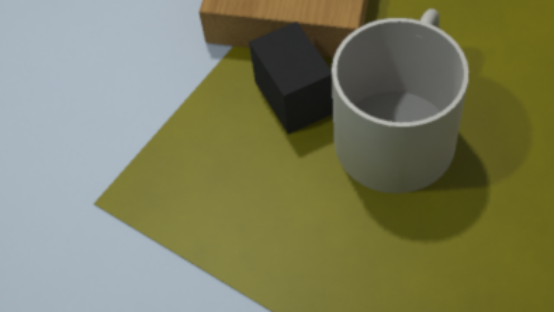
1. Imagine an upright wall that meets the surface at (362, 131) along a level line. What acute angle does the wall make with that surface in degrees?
0 degrees
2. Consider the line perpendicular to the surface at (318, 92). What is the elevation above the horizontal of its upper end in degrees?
0 degrees
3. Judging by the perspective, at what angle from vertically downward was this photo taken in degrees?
32 degrees
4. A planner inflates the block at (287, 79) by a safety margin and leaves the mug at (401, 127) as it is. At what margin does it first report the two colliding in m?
0.006 m
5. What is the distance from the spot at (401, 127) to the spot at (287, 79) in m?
0.107 m
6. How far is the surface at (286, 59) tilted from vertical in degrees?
90 degrees
